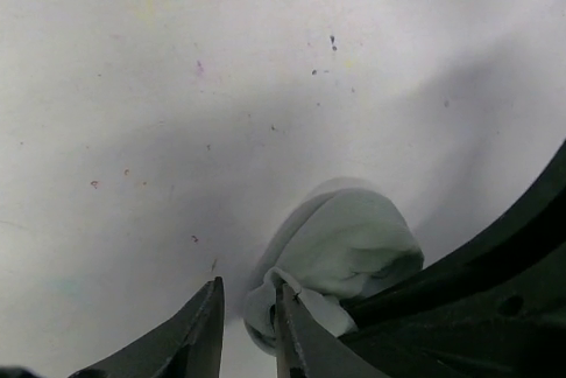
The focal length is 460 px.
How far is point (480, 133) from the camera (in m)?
0.251
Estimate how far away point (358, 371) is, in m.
0.079
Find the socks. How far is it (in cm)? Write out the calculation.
Location: (345, 247)
Opposite edges: (248, 332), (395, 206)
Size in the image = sqrt((395 - 248)^2 + (332 - 206)^2) = 194 px
True size: about 9.2 cm
Depth = focal length * true size / size in the image = 460 * 9.2 / 194 = 21.8 cm
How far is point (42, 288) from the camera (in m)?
0.159
